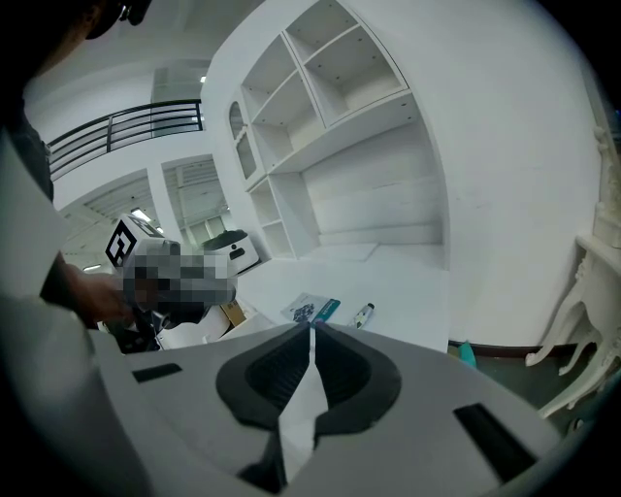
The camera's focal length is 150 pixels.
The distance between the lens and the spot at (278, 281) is 64.8cm.
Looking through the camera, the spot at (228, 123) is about 74.0cm away.
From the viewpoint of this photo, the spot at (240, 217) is 181.8cm away.
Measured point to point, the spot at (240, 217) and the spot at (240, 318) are 128.1cm apart.
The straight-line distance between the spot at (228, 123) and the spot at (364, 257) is 121.3cm.
